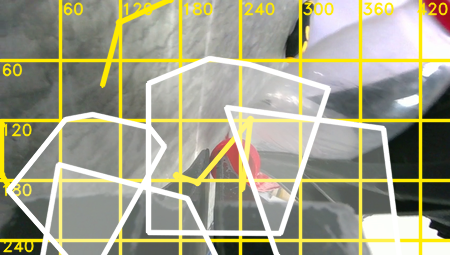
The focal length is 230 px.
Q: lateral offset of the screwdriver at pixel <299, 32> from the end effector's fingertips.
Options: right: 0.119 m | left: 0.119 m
right: 0.119 m

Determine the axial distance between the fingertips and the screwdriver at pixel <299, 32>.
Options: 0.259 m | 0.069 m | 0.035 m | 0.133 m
0.259 m

